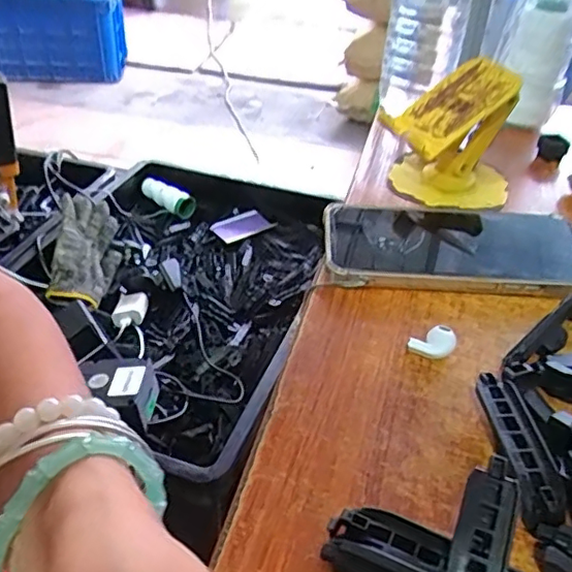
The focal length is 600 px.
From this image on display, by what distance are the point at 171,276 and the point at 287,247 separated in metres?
0.208

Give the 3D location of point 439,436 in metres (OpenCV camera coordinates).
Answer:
(0.071, 0.070, 0.279)

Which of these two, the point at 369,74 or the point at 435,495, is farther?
the point at 369,74

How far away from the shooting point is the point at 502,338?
33.7cm

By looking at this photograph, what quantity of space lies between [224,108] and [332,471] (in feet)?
6.613

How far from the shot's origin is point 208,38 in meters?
2.645

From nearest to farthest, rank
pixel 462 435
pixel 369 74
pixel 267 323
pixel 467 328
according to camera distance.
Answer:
pixel 462 435
pixel 467 328
pixel 267 323
pixel 369 74

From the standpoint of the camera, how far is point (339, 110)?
6.787 feet

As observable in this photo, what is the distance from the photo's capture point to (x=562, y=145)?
0.504 meters

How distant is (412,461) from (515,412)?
0.175ft

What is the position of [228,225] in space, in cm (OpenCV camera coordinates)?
(-9.8, -10.4, 103.0)

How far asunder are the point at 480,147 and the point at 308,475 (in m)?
0.300

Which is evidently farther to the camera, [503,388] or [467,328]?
[467,328]

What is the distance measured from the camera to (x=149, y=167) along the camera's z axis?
3.577 ft

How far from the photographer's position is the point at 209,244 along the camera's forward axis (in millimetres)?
990

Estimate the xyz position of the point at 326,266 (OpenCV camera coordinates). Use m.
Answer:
(0.024, -0.011, 0.360)

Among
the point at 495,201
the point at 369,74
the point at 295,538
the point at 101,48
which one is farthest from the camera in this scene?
the point at 101,48

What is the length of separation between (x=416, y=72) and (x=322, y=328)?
0.318m

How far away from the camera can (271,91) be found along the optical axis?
7.244ft

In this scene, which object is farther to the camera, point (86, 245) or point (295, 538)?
point (86, 245)

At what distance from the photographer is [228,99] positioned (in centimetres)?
221.9

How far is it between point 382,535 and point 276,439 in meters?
0.067

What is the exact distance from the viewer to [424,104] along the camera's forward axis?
0.462 meters
